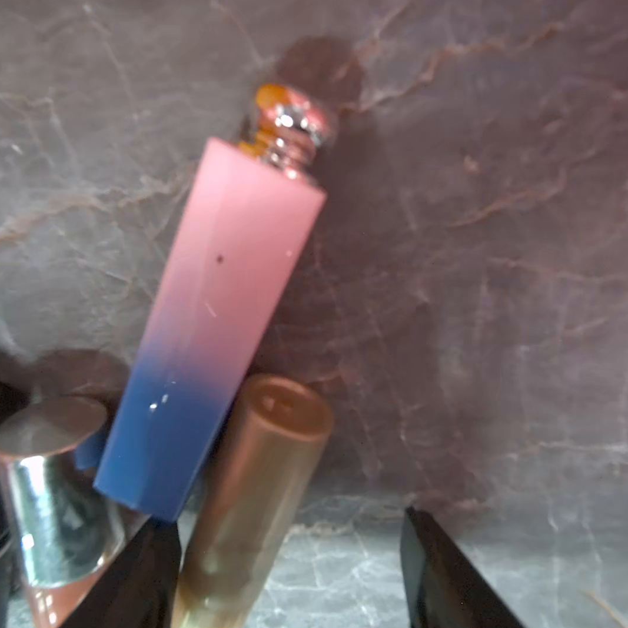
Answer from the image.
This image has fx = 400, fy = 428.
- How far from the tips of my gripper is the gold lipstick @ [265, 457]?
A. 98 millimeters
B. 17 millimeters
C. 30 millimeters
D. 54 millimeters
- C.
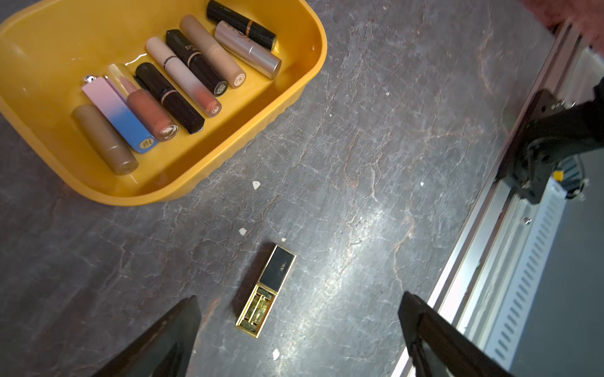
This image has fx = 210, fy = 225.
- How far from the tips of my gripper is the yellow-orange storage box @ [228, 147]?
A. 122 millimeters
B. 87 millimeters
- A.
